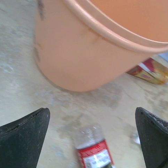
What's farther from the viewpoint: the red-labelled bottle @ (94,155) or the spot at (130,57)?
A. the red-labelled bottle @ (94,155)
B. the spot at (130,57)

A

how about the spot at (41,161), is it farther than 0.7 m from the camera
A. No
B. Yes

A

